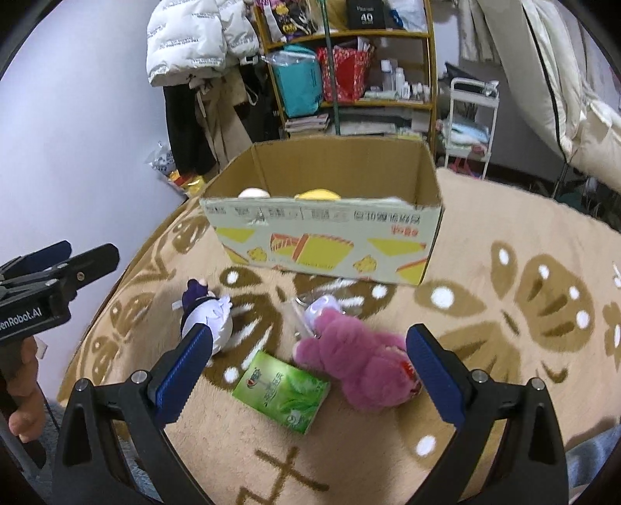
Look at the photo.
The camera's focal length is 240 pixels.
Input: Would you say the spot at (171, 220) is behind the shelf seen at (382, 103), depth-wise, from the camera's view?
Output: No
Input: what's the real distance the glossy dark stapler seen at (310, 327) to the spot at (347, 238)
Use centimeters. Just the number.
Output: Not in view
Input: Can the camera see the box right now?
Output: Yes
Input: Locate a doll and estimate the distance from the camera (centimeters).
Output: (207, 314), 21.9cm
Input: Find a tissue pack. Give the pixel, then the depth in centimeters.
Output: (281, 390), 18.3cm
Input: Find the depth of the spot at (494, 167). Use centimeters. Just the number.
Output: 102.0
